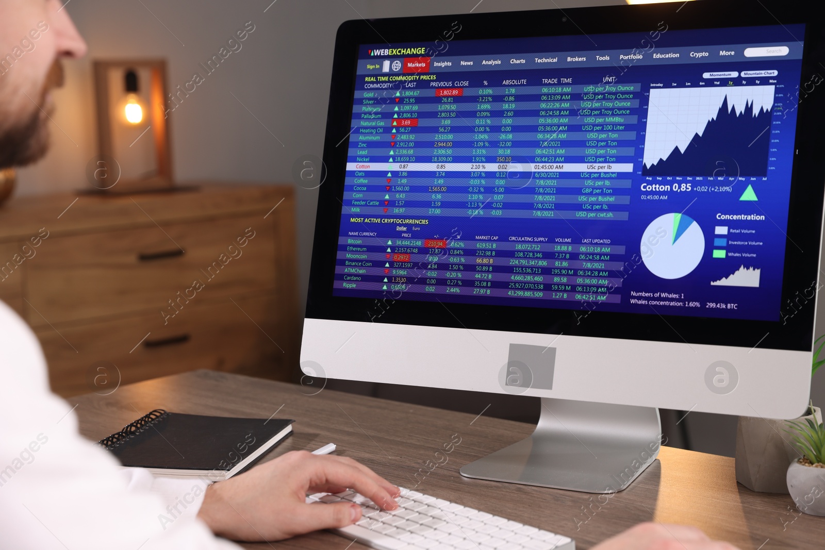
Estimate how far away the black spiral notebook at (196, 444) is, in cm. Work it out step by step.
Endpoints: (102, 439), (266, 452)
Actual size ≈ 23.0 cm
Size in the image = sqrt((266 - 102)^2 + (452 - 439)^2) = 165 px
Focal length ≈ 730 px
Distance = focal length * actual size / size in the image = 730 * 23.0 / 165 = 101.8 cm
